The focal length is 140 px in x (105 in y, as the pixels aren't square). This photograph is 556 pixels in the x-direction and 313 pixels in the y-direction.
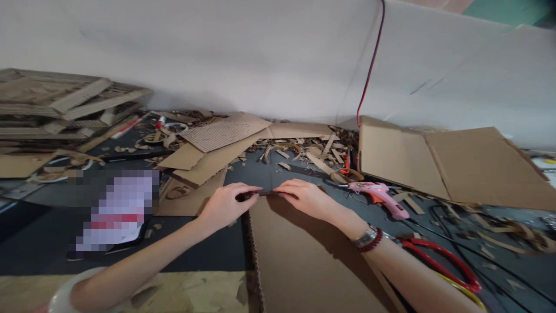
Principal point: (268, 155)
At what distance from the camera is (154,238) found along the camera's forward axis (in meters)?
0.221

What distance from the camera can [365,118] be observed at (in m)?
0.509

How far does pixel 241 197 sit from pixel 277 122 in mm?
387

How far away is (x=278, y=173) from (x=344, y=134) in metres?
0.373

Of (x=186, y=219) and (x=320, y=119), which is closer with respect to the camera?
(x=186, y=219)

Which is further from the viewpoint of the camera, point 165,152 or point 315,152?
point 315,152

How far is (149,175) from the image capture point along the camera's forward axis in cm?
27.4

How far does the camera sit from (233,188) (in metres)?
0.247

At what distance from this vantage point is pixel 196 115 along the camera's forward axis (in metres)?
0.505

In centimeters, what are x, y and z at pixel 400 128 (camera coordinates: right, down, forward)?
(51.0, -14.1, 53.1)

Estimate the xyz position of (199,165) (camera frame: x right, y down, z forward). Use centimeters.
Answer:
(-16.1, 3.0, 31.7)

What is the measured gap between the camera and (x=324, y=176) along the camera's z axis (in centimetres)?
37.5

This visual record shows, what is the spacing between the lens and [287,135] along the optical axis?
1.568 ft

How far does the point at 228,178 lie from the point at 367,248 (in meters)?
0.292

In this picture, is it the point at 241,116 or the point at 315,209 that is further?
the point at 241,116

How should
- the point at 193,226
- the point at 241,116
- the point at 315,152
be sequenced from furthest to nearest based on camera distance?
the point at 241,116 → the point at 315,152 → the point at 193,226

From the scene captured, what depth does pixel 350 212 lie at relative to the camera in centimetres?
22.8

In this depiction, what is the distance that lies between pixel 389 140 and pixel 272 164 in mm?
415

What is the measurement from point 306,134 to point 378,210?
348 millimetres

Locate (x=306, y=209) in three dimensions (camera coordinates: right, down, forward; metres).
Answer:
(0.065, 0.123, 0.240)

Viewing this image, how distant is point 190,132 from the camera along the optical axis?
1.371 feet

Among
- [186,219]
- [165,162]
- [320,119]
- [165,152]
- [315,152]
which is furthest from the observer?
[320,119]

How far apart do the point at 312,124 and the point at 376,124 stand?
230 mm
